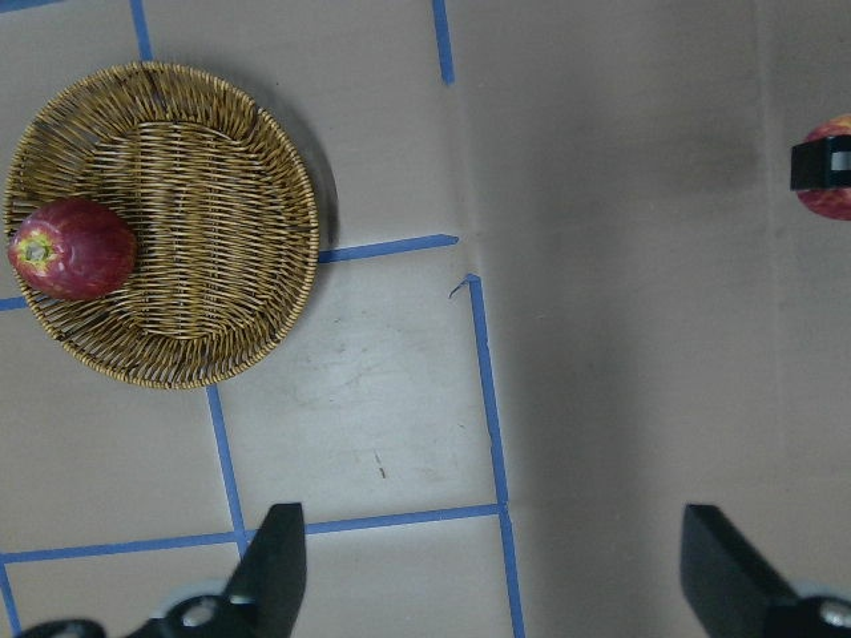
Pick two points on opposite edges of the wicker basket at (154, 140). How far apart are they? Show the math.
Actual span ≈ 24.8 cm
Opposite edges: (121, 66), (205, 384)
Span in pixels = √((205 - 121)² + (384 - 66)²) = 329 px
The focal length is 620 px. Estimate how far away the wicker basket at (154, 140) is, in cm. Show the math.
Distance from the camera = focal length × actual span / span in pixels = 620 × 24.8 / 329 = 46.7 cm
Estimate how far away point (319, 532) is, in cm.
53.7
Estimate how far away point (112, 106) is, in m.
0.474
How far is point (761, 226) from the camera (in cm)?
48.7
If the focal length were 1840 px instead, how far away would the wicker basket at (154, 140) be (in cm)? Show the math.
Distance from the camera = focal length × actual span / span in pixels = 1840 × 24.8 / 329 = 138.7 cm
